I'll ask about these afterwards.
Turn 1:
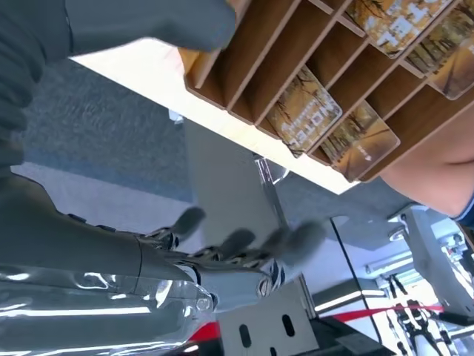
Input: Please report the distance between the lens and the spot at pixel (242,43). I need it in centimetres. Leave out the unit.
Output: 23.8
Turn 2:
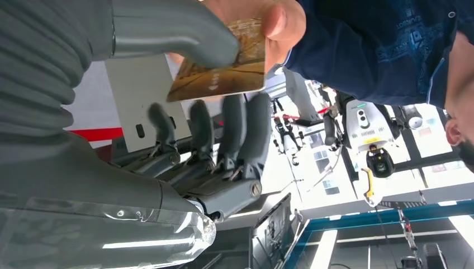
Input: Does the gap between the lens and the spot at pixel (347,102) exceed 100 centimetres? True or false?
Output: True
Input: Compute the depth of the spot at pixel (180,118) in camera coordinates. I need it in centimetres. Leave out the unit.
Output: 80.2
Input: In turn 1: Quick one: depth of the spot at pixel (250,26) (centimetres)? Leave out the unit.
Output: 23.2
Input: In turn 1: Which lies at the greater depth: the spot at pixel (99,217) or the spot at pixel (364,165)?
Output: spot at pixel (99,217)
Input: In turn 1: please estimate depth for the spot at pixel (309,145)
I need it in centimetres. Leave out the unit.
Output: 24.0
